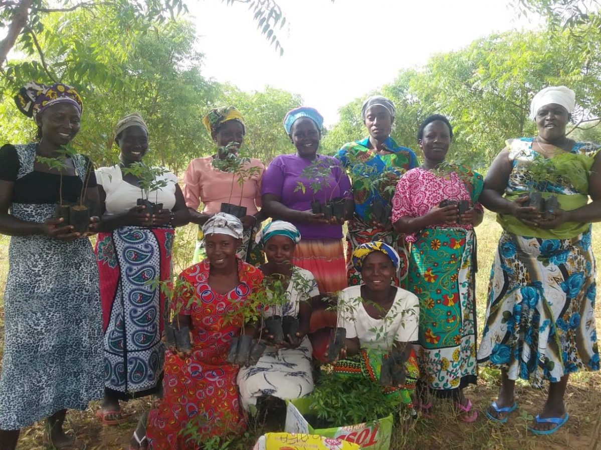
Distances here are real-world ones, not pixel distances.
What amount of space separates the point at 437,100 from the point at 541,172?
39.4 feet

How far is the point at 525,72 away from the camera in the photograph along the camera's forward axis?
9169 millimetres

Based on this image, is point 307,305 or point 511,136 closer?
point 307,305

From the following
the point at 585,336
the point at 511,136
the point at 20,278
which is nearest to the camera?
the point at 20,278

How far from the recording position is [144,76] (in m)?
9.60

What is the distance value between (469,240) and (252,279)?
1.55 m

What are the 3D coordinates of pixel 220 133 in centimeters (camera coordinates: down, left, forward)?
(-74, 65, 341)

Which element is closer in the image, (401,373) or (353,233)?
(401,373)

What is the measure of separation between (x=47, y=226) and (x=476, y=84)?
11.1m

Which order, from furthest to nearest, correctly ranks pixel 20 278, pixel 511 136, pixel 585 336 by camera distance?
pixel 511 136 → pixel 585 336 → pixel 20 278

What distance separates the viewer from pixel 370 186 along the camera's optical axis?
9.91 feet

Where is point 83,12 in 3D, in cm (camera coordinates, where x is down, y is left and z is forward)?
(-189, 192, 372)

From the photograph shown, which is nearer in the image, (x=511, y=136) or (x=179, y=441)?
(x=179, y=441)

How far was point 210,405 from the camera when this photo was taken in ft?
8.63

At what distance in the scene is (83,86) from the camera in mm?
3143

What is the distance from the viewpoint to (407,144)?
1942cm

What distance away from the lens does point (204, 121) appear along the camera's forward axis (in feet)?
11.7

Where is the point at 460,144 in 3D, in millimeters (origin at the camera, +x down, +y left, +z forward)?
(-2854, -5706, 14903)

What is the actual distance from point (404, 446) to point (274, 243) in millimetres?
1525

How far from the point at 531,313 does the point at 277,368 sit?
177 centimetres

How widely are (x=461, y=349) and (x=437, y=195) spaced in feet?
3.63

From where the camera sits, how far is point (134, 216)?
281 centimetres

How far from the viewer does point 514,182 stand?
290 cm
